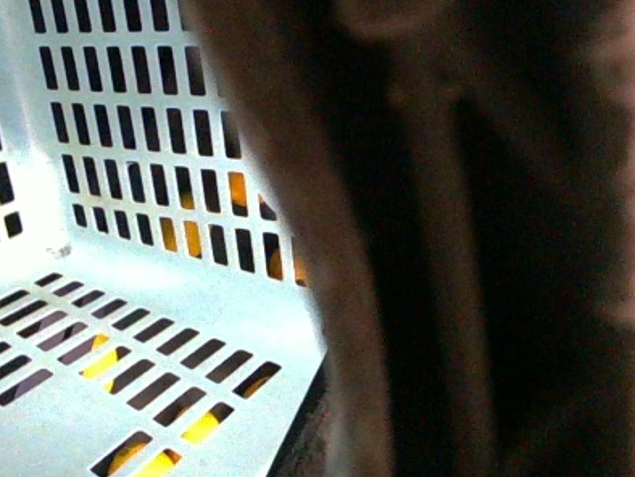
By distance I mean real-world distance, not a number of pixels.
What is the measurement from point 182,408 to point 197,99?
5.09 inches

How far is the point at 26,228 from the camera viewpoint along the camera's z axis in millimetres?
330

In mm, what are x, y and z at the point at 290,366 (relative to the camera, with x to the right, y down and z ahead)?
(-11, 51, 258)

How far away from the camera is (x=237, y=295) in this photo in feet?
0.979

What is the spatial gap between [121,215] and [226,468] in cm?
15.5

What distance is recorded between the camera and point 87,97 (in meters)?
0.305

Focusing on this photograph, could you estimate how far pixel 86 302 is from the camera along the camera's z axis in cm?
31.2

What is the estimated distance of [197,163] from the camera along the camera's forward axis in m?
0.294

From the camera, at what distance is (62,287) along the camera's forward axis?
336 mm

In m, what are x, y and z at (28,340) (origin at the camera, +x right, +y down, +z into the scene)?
(-0.130, 0.046, 0.290)

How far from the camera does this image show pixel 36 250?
336 millimetres

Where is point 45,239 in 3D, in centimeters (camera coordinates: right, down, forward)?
(-14.3, 0.0, 33.8)

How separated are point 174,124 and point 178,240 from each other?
0.194ft

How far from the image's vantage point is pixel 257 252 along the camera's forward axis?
0.297 m

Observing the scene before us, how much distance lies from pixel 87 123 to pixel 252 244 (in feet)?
0.334

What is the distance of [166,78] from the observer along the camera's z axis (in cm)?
28.3

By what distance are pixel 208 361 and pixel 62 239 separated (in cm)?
12.7
